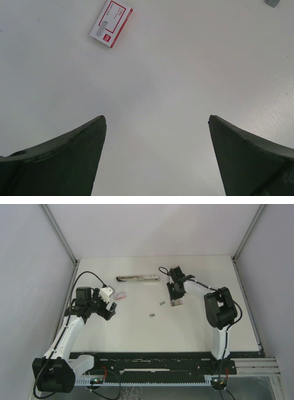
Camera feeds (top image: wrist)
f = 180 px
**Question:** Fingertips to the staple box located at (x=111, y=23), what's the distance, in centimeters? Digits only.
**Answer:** 19.6

